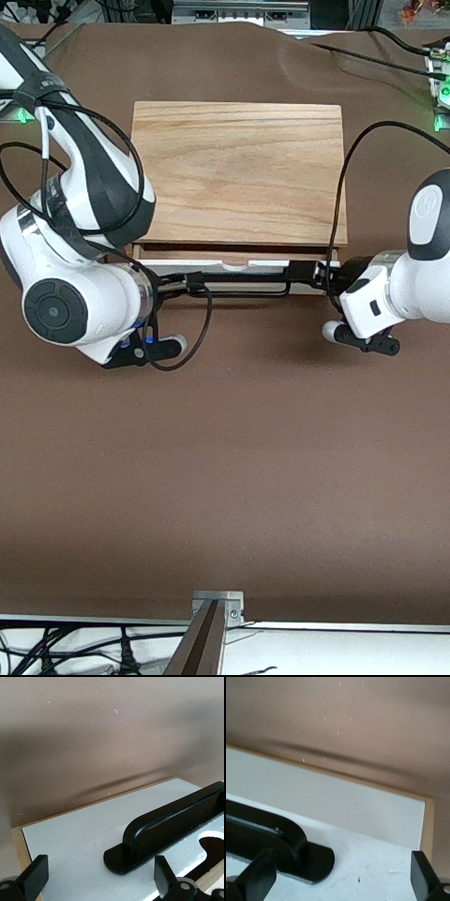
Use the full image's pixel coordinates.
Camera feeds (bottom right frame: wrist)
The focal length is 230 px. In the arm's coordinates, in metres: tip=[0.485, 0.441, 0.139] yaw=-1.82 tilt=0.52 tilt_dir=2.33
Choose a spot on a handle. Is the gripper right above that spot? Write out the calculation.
Handle: pixel (241, 831)
Where the gripper would land: (384, 762)
Error right in the picture ≈ -0.082 m
Error up in the picture ≈ 0.007 m (as if seen from straight overhead; perspective puts the point's pixel below the landing spot)
Picture right, in the arm's axes = (cos(yaw), sin(yaw)) = (cos(-1.82), sin(-1.82)) = (-0.247, -0.969)
Picture up, in the arm's axes = (-sin(yaw), cos(yaw)) = (0.969, -0.247)
Move = error right * picture right + error up * picture up = -0.082 * (-0.247, -0.969) + 0.007 * (0.969, -0.247) = (0.027, 0.078) m
New position = tip + move = (0.485, 0.441) + (0.027, 0.078) = (0.512, 0.519) m
Length of the move = sqrt(0.027^2 + 0.078^2) = 0.083 m
Lined up (within 0.02 m)? 0.083 >= 0.02, so no
